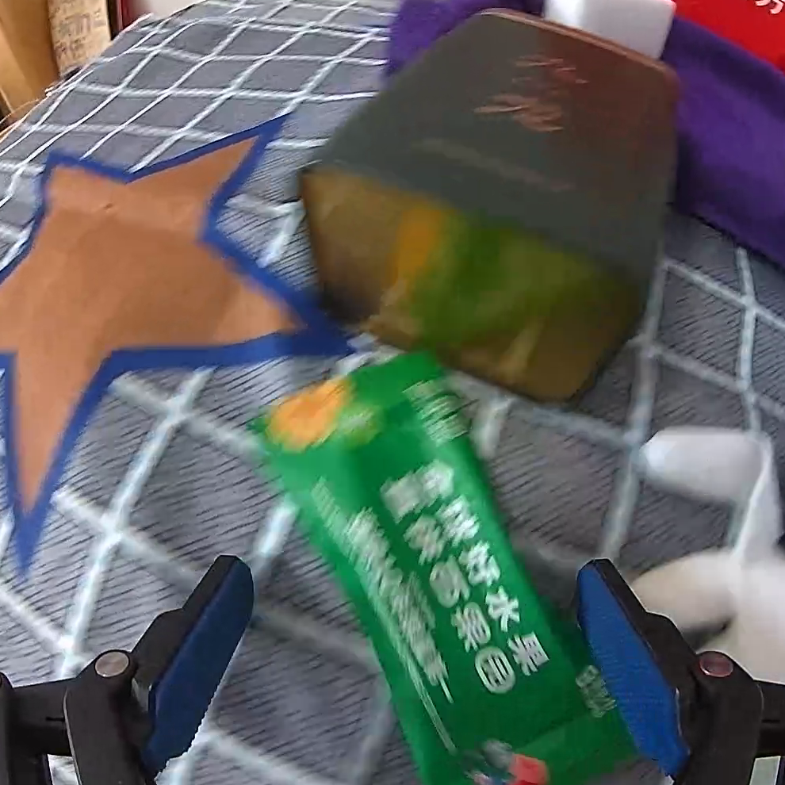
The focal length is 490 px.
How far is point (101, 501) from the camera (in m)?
0.116
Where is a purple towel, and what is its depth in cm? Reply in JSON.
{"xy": [741, 108], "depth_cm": 21.0}
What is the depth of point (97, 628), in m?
0.105
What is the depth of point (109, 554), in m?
0.111
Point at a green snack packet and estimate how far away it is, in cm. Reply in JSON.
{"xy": [416, 560], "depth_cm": 10.6}
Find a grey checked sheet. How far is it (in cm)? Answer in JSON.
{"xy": [170, 520], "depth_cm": 11.6}
